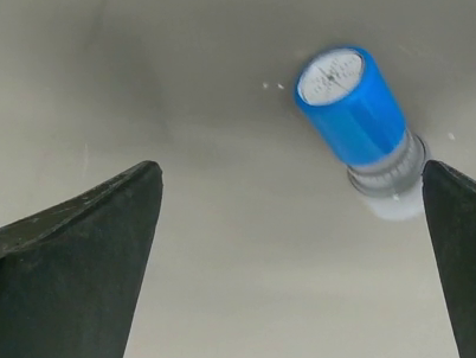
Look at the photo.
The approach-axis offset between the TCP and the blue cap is eight millimetres.
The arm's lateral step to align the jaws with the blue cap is twenty-two millimetres to the right.
